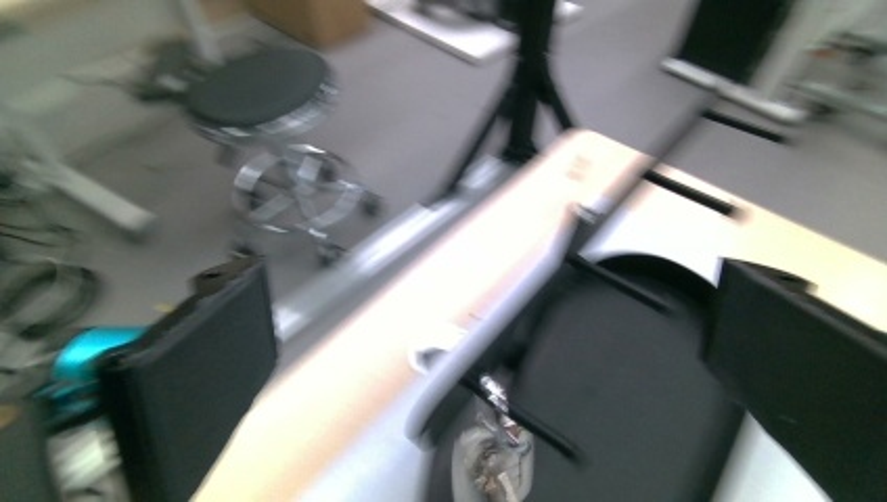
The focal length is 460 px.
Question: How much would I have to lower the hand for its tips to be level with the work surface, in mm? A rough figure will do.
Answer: 237

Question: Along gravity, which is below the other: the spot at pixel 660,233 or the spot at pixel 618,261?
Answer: spot at pixel 660,233

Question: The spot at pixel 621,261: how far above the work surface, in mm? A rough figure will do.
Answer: 28

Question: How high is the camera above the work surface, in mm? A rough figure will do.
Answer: 326

